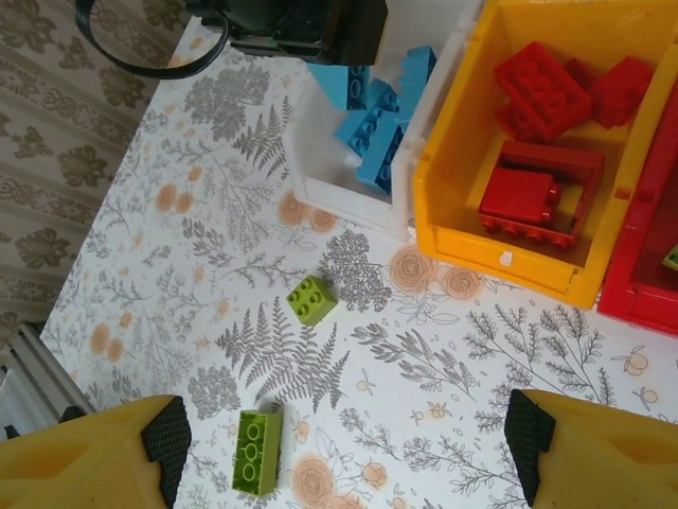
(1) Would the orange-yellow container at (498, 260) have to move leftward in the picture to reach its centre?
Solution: yes
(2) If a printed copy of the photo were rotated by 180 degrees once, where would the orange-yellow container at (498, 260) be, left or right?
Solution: left
